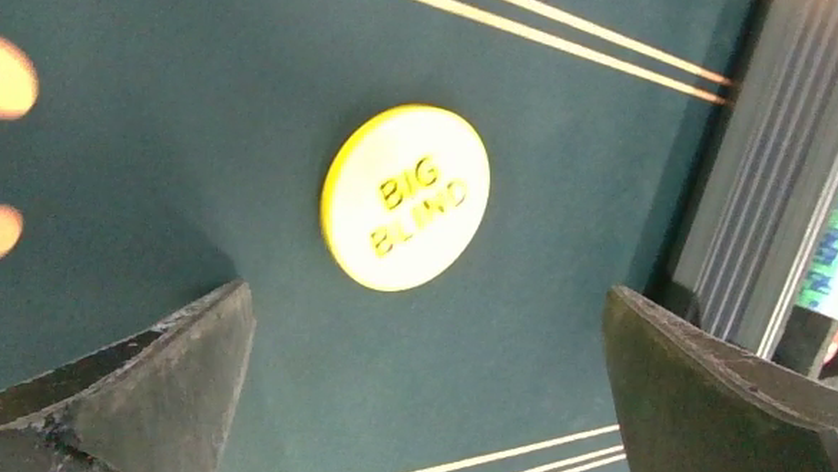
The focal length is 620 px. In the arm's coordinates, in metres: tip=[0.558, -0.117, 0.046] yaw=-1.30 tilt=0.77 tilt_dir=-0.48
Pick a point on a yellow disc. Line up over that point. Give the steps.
Yellow disc: pixel (406, 184)
Spot straight below the gripper: (383, 268)
Error right in the picture ≈ 0.006 m
Error up in the picture ≈ 0.023 m
Picture right, in the arm's axes = (cos(yaw), sin(yaw)) = (cos(-1.30), sin(-1.30)) = (0.267, -0.964)
Picture up, in the arm's axes = (-sin(yaw), cos(yaw)) = (0.964, 0.267)
Move = error right × picture right + error up × picture up = 0.006 × (0.267, -0.964) + 0.023 × (0.964, 0.267) = (0.024, 0.000) m
New position = tip + move = (0.558, -0.117) + (0.024, 0.000) = (0.582, -0.117) m
Length of the move = √(0.024² + 0.000²) = 0.024 m
Lined up to begin with (within 0.02 m)? 0.024 ≥ 0.02, so no
